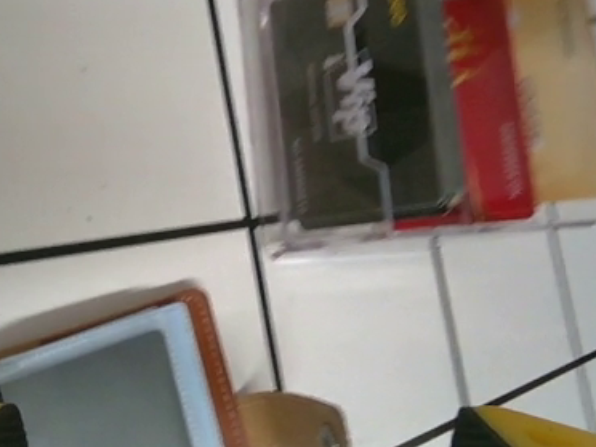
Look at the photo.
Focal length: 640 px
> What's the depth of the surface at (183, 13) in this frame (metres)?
About 0.225 metres from the camera.
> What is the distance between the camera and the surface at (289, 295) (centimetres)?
Roughly 23.9 centimetres.
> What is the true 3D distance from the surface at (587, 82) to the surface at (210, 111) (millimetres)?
About 149 millimetres apart.
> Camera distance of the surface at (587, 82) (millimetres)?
Depth: 259 millimetres.
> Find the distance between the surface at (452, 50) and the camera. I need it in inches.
It's 9.6 inches away.
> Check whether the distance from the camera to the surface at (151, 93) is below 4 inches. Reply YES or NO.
NO
